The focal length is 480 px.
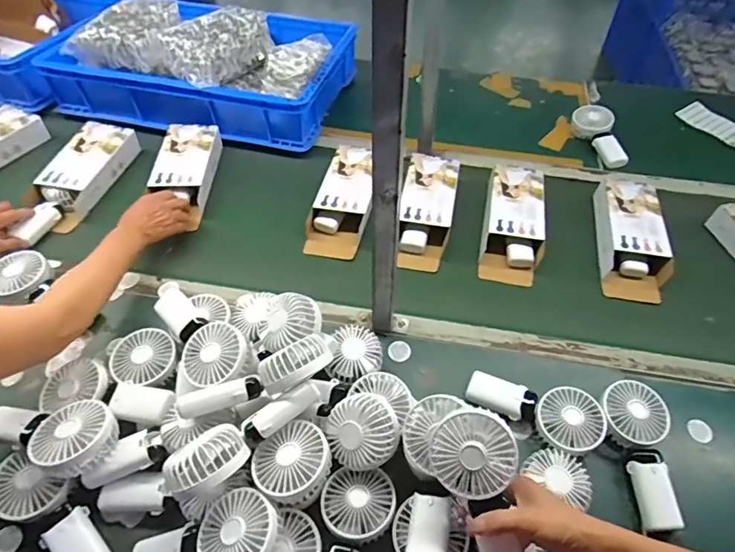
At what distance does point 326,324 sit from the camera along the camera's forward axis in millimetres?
764

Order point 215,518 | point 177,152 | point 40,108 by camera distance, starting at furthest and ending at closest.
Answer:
1. point 40,108
2. point 177,152
3. point 215,518

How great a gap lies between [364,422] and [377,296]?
18.6 centimetres

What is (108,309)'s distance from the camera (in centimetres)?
78.0

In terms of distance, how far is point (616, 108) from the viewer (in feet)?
3.678

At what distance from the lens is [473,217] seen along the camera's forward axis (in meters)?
0.881

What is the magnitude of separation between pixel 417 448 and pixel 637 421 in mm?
304

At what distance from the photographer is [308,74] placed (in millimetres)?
954

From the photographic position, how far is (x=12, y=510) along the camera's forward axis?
579 mm

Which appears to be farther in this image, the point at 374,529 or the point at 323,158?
the point at 323,158

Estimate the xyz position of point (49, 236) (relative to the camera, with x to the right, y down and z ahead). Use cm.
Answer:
(-56.1, -6.9, 88.6)

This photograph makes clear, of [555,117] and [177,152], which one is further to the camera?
[555,117]

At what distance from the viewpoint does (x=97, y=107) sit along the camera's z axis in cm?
105.5

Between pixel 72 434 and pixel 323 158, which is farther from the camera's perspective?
pixel 323 158

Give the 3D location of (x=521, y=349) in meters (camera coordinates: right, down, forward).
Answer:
(0.237, 0.113, 0.724)

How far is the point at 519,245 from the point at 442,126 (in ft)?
1.745

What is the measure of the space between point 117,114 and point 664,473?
1.173 metres

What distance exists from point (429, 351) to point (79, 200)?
67.6 centimetres

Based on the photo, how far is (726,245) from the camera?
0.838 meters

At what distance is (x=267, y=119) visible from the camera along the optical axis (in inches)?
37.96

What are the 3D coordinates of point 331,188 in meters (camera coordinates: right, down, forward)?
(-0.064, -0.160, 0.885)

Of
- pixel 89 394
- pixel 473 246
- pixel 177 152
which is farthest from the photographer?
pixel 177 152

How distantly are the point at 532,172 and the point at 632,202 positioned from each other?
0.187 meters
